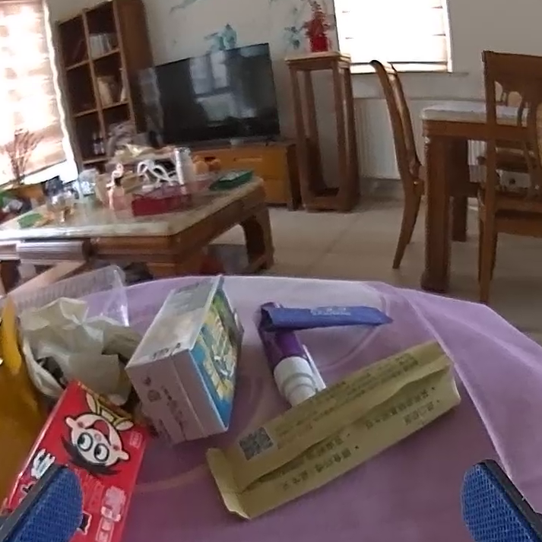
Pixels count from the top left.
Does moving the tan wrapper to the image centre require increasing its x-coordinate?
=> no
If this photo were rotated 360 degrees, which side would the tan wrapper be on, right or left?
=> right
